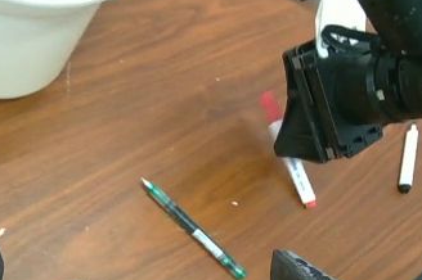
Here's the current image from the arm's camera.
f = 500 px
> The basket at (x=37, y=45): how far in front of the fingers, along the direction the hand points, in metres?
0.217 metres
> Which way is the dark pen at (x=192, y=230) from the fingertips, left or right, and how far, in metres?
right by 0.036 metres
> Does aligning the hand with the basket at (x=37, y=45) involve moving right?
no
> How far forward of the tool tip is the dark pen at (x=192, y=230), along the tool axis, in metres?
0.175 metres
